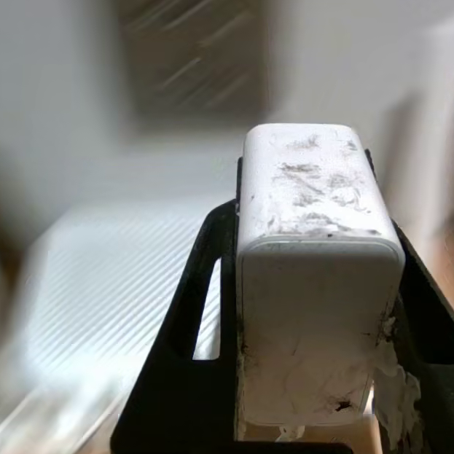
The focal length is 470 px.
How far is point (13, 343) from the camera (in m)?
0.275
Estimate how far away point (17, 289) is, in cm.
30.1
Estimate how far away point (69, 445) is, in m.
0.256
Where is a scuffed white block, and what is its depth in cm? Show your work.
Position in the image: (316, 278)
Edge pixels: (237, 280), (400, 280)
Apparent size = 400 - 237 = 163 px
Actual size ~ 3.3 cm
Depth = focal length * actual size / apparent size = 470 * 3.3 / 163 = 9.5 cm
